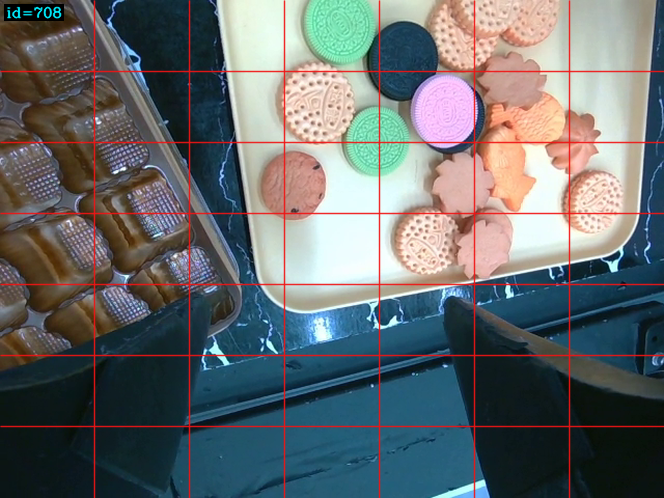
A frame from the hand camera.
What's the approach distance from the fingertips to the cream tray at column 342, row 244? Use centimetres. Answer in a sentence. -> I'd say 10.3 centimetres.
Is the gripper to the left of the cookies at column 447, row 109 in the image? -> Yes.
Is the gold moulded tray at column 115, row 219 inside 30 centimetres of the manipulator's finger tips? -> Yes.
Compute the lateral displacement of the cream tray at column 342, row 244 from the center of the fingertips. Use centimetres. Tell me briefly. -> About 0.8 centimetres to the right, I think.
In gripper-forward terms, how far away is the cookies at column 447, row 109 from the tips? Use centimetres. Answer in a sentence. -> It's 15.5 centimetres.
